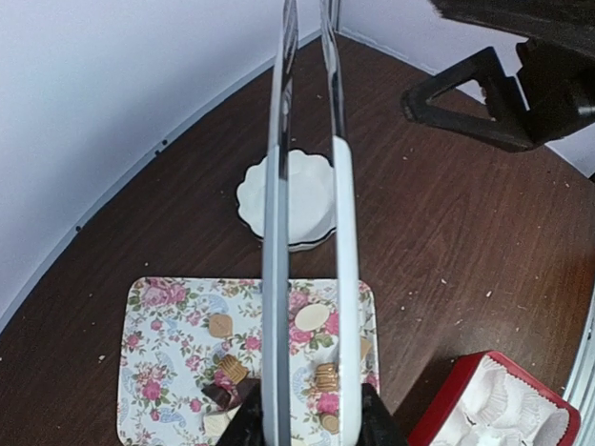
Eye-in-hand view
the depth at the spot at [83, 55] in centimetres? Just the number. 31.1
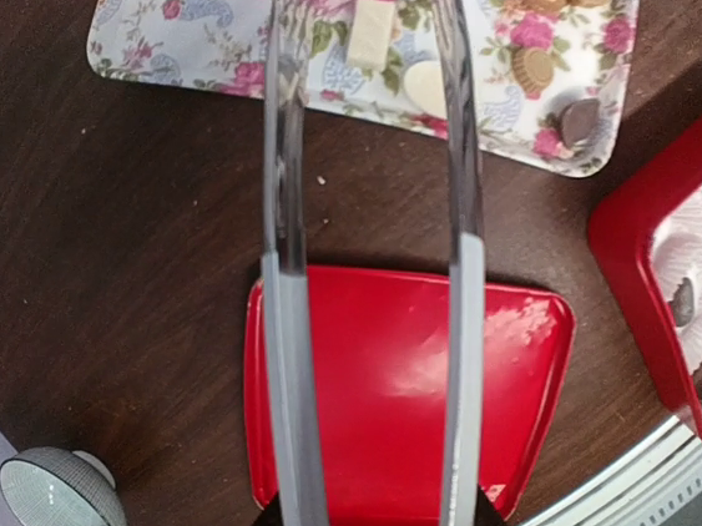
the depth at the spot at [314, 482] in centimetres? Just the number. 6.5
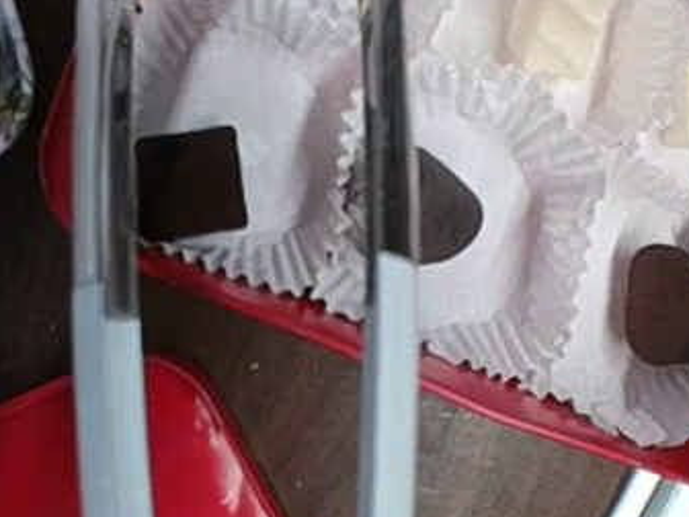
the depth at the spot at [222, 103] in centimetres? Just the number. 17.9
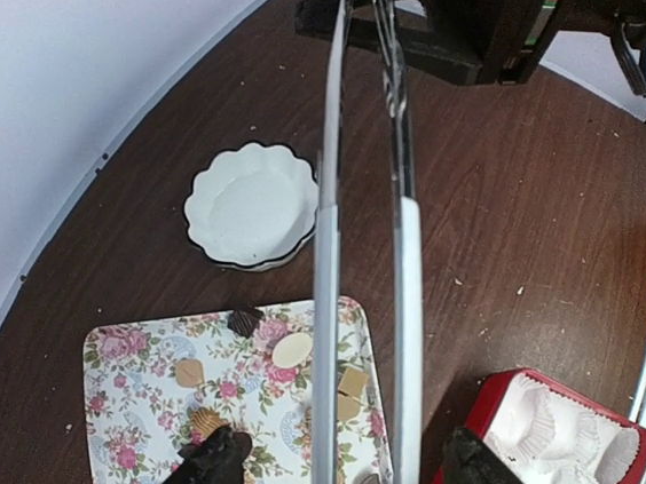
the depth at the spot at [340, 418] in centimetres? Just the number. 30.9
